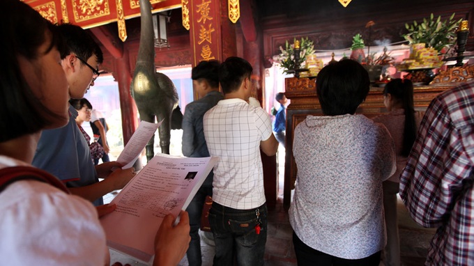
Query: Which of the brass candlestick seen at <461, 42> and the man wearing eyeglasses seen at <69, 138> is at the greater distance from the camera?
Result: The brass candlestick.
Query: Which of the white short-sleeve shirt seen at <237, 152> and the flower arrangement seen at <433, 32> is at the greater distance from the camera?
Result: The flower arrangement.
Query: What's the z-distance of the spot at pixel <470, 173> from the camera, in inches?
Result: 38.9 inches.
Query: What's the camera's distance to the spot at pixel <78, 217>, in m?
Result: 0.714 metres.
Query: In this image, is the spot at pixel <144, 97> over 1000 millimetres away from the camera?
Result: Yes.
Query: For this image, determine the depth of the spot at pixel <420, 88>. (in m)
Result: 2.814 metres.
